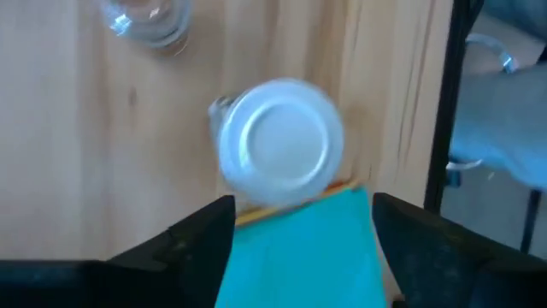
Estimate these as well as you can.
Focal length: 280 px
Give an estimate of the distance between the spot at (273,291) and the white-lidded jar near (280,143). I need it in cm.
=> 15.2 cm
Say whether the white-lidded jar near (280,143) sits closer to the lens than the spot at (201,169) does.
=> yep
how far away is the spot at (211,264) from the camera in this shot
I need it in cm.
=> 7.9 cm
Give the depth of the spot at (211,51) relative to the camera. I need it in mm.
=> 184 mm
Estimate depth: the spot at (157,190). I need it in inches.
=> 7.5 in
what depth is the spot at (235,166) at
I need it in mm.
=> 93 mm
